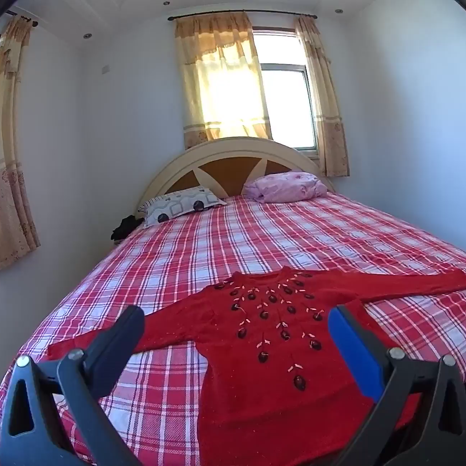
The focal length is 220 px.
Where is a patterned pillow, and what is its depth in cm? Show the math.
Location: (169, 206)
Edge pixels: (145, 213), (214, 194)
Span in pixels = sqrt((214 - 145)^2 + (213 - 194)^2) = 72 px
Actual span: about 51.8 cm
Distance = focal length * actual span / span in pixels = 220 * 51.8 / 72 = 158.3 cm
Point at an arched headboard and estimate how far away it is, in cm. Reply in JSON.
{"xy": [220, 164], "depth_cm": 183.1}
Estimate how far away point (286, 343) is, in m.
0.375
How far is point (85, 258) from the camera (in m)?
1.649
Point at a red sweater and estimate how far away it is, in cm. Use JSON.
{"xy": [280, 398], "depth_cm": 26.6}
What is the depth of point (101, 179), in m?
1.828
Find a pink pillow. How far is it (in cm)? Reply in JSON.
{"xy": [290, 186], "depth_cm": 150.5}
